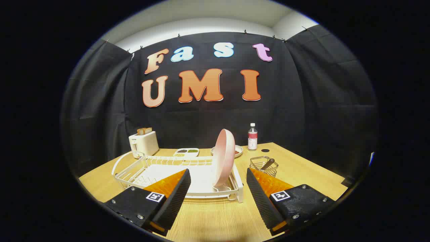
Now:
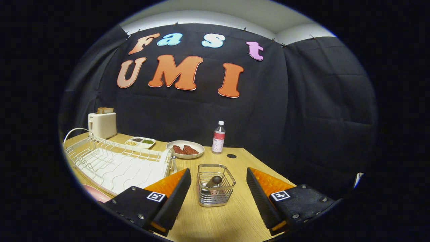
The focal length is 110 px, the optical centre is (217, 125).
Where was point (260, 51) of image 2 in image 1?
[267, 51]
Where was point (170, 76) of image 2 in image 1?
[197, 90]
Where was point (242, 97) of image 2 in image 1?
[264, 98]
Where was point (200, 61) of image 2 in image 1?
[220, 72]
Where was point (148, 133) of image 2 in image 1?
[188, 143]
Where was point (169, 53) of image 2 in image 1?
[189, 69]
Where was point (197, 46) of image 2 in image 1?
[212, 58]
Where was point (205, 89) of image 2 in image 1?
[231, 97]
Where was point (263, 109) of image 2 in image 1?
[283, 106]
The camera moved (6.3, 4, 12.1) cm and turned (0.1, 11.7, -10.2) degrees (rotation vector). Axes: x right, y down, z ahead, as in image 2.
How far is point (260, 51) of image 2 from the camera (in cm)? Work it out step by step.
In image 1: (267, 51)
Lens distortion: too large to triangulate
Depth ~ 71.5 cm
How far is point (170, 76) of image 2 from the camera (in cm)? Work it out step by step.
In image 1: (197, 90)
Lens distortion: too large to triangulate
Depth ~ 63.1 cm
